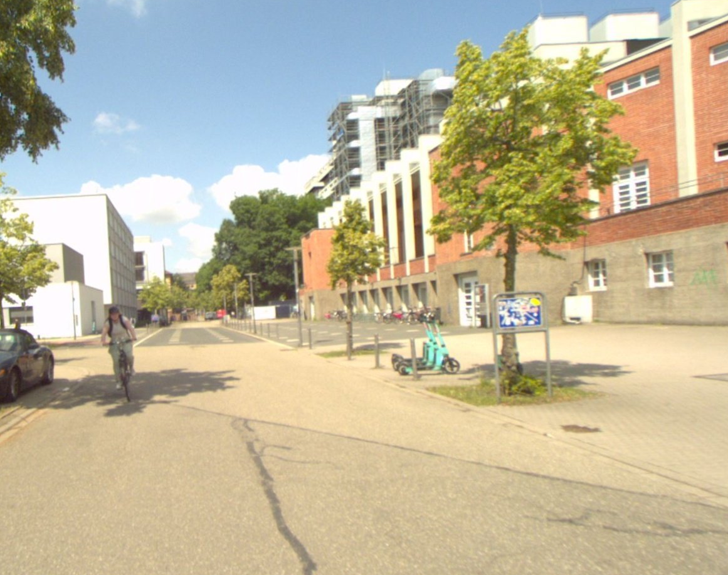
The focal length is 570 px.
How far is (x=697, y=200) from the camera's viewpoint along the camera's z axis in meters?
21.6

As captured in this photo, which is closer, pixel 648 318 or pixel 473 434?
pixel 473 434

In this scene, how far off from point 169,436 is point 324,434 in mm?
2051

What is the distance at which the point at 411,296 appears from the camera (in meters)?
40.8

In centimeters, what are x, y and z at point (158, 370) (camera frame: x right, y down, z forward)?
(-573, 229, 1499)

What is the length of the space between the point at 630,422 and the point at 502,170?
4418mm

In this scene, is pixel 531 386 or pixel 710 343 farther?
pixel 710 343

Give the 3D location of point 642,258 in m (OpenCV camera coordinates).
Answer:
(8.95, -0.91, 23.67)

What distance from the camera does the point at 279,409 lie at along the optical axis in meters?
9.37

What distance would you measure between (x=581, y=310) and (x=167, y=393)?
1921cm

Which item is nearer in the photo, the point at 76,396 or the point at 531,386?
the point at 76,396

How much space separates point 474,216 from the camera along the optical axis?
10050mm

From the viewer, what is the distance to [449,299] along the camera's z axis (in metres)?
30.6

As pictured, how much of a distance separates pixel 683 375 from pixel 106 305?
179 feet

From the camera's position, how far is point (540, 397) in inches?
399

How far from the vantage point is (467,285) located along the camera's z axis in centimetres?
2960

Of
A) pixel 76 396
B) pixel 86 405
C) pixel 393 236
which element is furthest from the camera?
pixel 393 236

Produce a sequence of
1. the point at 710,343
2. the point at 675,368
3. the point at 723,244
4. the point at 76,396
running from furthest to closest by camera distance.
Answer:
the point at 723,244 > the point at 710,343 > the point at 675,368 > the point at 76,396

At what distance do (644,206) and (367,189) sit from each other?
24.6 metres

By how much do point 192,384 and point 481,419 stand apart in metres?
6.40

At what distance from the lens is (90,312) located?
152 ft

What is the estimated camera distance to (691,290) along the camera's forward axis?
21.8 m

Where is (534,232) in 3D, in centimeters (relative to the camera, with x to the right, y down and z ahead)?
(206, -71, 866)
